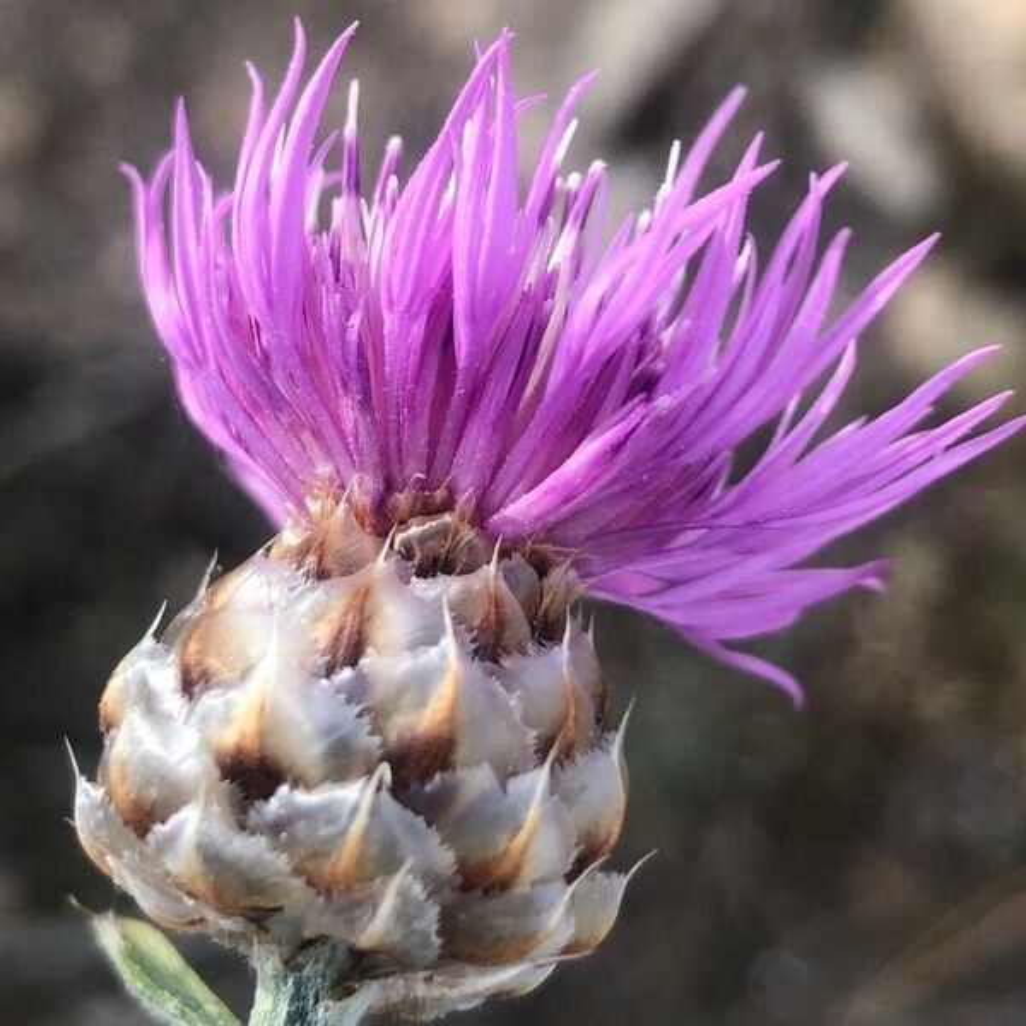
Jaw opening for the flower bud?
approx. 1.4 centimetres

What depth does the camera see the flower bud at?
approx. 5.2 centimetres

